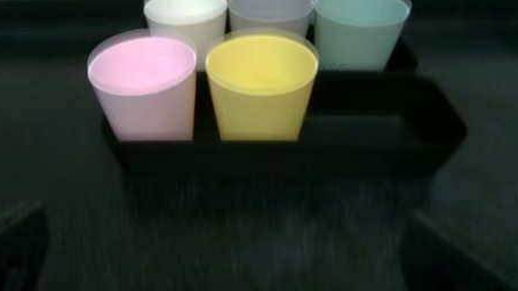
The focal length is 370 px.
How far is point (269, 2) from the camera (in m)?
0.382
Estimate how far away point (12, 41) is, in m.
0.514
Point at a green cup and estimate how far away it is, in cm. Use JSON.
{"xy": [361, 15], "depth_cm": 36.4}
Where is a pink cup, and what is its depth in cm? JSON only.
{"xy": [140, 63], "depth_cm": 30.0}
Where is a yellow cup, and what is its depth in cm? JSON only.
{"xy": [260, 65], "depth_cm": 31.0}
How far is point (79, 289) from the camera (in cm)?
22.8
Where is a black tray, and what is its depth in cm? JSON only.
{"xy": [384, 130], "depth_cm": 32.1}
